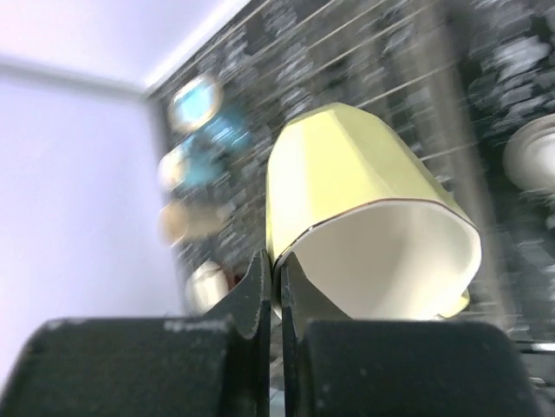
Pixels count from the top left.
Input: Can you tell how far the spot at (448, 160) is from the camera? Measure in centimeters.
Output: About 47.4 cm from the camera.
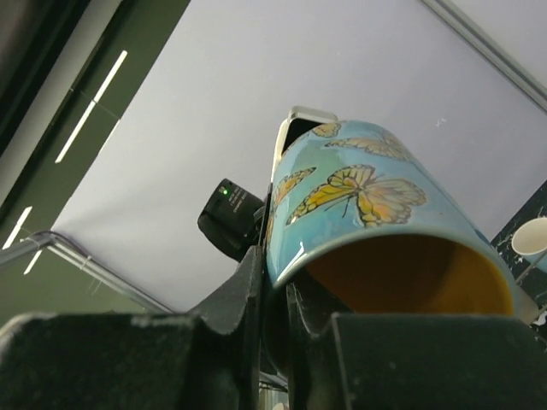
Input: Can you tell how far the spot at (48, 147) is from the camera? Measure in centimeters.
Output: About 237.5 cm from the camera.
